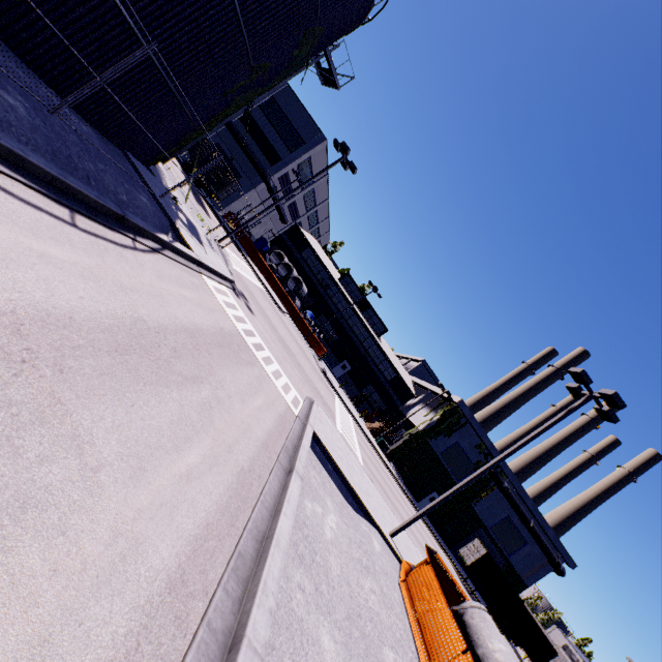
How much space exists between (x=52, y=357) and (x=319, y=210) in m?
56.8

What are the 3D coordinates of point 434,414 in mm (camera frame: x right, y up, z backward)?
(12582, -10078, -40062)

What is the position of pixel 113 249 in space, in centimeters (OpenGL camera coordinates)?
(-458, 171, -696)

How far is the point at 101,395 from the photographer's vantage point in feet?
13.4

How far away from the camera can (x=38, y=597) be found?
234cm

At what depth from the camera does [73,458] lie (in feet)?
10.6

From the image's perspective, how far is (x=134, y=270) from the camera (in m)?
7.31

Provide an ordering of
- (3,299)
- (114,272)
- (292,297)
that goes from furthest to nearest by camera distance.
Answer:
(292,297) > (114,272) > (3,299)

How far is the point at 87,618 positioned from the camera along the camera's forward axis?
2.52m

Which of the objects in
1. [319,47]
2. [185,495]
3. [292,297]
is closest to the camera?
[185,495]

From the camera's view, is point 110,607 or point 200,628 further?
point 200,628

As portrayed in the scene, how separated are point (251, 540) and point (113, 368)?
3.19m

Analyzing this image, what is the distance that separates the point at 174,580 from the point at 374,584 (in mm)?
6965

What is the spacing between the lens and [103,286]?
5.72m

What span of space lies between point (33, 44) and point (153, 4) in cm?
331

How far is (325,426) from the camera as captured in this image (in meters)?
14.9

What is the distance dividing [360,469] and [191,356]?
12067 mm

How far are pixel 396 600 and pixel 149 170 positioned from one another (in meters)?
19.1

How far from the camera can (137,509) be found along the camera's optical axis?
11.6 feet

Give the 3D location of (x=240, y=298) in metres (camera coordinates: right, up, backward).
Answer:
(-4.72, 1.70, -17.25)

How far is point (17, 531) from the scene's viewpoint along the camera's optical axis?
2.46 m

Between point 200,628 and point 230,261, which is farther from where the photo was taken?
point 230,261

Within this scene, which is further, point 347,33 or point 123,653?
point 347,33
